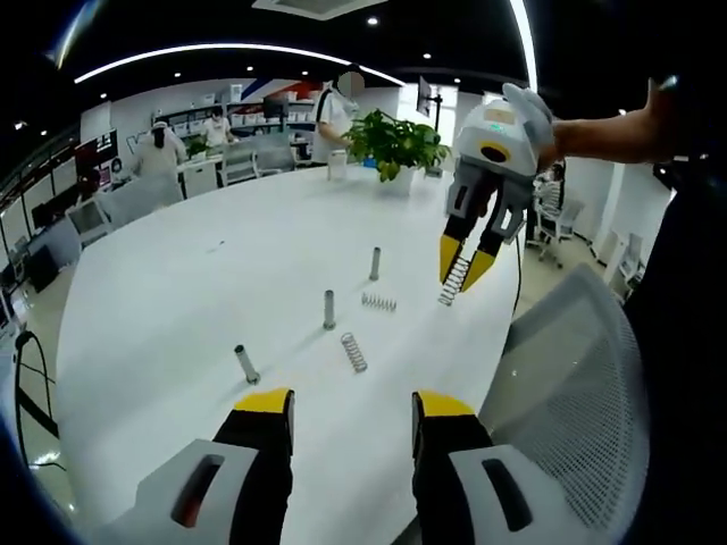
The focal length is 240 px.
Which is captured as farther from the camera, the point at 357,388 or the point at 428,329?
the point at 428,329

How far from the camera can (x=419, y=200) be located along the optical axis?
86.4 centimetres

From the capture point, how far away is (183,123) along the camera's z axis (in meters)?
3.262

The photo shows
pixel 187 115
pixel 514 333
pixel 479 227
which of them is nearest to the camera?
pixel 514 333

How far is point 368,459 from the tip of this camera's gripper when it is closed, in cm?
12.6

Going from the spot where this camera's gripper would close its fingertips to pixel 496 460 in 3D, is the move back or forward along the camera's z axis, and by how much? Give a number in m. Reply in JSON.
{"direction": "back", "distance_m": 0.068}

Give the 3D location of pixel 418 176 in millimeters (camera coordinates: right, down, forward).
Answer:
(371, -642, 1318)

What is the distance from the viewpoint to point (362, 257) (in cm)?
47.7

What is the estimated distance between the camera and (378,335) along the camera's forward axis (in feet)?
1.028

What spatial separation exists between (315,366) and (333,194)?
2.310 ft

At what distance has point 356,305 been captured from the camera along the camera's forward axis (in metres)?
0.359

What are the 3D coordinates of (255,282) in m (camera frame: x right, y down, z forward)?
(-0.175, -0.001, 0.387)

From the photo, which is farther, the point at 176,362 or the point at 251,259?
the point at 251,259

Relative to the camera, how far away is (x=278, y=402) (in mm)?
89

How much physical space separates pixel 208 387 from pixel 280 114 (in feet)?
14.075

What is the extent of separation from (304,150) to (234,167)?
9.076 ft

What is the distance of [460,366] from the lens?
275mm

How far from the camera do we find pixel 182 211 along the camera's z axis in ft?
2.284

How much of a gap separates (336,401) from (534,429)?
0.252m

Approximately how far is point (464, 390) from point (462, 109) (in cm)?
604.3

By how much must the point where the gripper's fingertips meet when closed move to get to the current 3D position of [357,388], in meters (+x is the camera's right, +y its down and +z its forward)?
(-0.003, 0.058, 0.132)

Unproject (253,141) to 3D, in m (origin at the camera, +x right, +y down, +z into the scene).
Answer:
(-1.026, -1.410, 1.934)

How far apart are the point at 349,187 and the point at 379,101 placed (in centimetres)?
608.7

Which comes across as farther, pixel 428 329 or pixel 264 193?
pixel 264 193

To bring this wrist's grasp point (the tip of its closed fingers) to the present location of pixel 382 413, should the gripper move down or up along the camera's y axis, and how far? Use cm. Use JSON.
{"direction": "down", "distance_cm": 7.8}

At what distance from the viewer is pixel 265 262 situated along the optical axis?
43.8cm

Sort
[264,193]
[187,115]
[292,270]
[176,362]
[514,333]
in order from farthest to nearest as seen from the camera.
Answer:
[187,115] > [264,193] > [292,270] > [514,333] > [176,362]
